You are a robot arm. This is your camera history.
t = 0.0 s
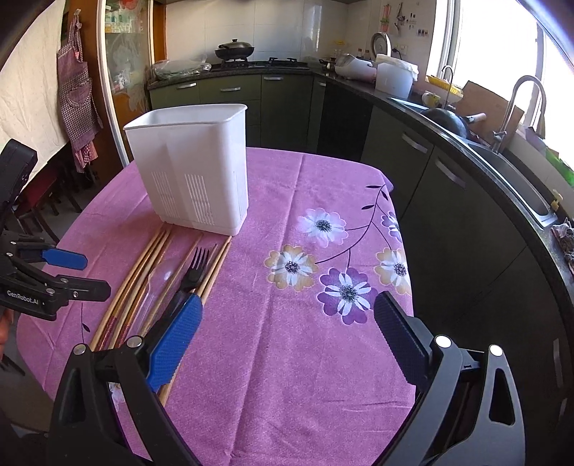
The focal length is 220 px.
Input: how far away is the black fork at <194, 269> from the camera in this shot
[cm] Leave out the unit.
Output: 24.7
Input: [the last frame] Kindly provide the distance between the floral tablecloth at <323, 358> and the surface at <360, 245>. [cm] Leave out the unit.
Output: 16.2
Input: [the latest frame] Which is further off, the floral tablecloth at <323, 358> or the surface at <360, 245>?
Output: surface at <360, 245>
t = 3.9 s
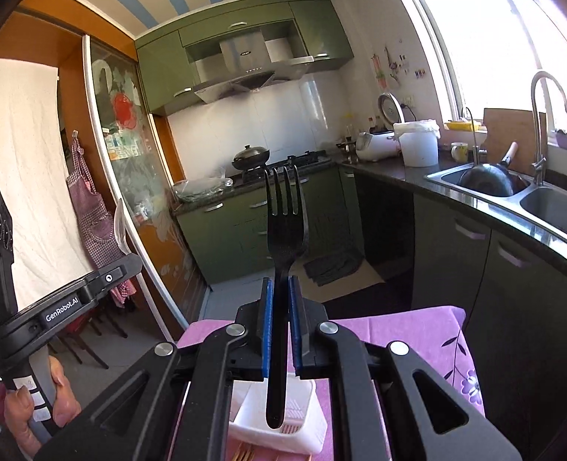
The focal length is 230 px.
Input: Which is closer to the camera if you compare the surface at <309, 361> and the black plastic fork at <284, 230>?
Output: surface at <309, 361>
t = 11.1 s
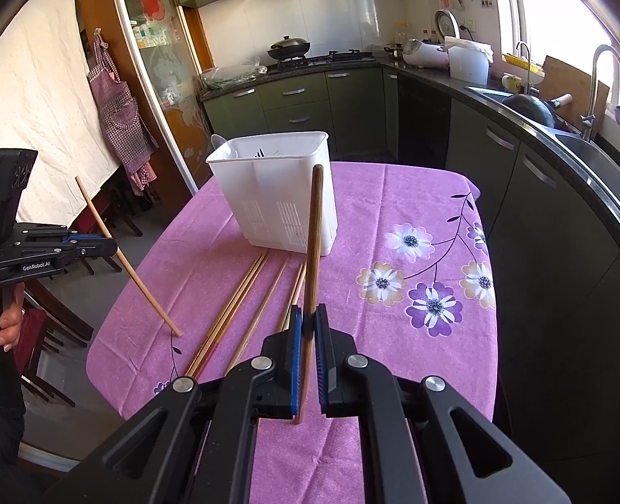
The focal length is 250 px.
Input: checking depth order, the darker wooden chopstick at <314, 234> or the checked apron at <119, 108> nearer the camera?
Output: darker wooden chopstick
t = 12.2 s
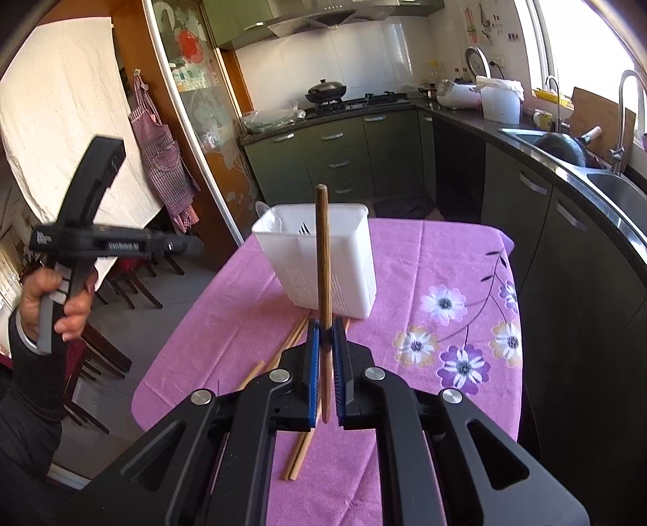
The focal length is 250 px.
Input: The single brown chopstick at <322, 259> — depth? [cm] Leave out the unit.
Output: 11.8
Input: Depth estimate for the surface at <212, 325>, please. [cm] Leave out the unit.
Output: 42.8
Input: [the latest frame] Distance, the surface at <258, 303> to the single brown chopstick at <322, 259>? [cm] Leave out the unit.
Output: 35.2
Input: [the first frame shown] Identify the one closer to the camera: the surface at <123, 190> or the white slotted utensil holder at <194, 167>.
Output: white slotted utensil holder at <194, 167>
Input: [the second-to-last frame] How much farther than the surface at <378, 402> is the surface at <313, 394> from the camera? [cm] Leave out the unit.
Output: 16.8
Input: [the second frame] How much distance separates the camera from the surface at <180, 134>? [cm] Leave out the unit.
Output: 189.4
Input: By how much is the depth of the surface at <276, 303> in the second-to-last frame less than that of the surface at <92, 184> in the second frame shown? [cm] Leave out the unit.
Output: 62.3
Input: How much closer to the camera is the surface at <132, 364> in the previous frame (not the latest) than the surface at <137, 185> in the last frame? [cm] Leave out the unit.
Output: 75.2
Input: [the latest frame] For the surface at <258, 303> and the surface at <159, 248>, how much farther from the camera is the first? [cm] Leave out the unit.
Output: 24.9
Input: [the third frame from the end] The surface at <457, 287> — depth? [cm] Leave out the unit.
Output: 62.5
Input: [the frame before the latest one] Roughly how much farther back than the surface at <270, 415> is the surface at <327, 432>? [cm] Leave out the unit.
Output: 13.4
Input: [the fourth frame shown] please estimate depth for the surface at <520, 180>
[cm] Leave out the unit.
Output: 57.8
